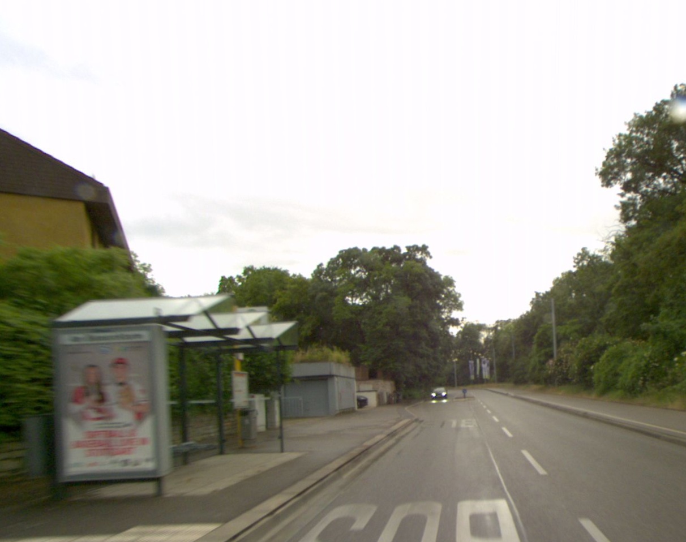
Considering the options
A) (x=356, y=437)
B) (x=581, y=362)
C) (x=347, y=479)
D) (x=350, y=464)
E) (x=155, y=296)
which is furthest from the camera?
(x=581, y=362)

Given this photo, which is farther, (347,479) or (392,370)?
(392,370)

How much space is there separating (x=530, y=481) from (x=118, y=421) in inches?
239

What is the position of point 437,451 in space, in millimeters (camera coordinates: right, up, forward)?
(2243, -4269, 11744)

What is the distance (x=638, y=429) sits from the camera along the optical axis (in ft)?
40.9

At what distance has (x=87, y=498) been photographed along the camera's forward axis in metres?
8.18

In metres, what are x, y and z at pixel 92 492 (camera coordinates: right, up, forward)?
(-3.17, -2.89, 7.16)

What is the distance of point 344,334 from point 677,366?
4113 cm

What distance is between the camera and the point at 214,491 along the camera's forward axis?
787cm

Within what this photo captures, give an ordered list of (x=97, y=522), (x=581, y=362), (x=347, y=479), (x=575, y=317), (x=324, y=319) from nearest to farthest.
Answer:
1. (x=97, y=522)
2. (x=347, y=479)
3. (x=581, y=362)
4. (x=575, y=317)
5. (x=324, y=319)

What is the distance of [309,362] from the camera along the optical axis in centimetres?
3000

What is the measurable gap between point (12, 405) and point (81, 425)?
255 centimetres

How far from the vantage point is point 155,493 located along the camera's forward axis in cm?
807

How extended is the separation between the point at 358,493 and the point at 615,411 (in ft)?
50.6

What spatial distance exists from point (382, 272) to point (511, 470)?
46725mm

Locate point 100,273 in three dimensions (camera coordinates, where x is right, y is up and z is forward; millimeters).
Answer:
(-5050, -213, 13088)

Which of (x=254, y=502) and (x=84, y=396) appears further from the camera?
(x=84, y=396)

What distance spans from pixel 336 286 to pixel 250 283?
14312mm

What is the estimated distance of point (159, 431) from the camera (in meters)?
7.25

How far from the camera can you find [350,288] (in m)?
54.0

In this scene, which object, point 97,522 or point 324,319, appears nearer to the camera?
point 97,522

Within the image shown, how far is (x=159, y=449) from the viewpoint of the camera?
23.6ft

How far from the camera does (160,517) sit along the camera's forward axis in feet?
21.0
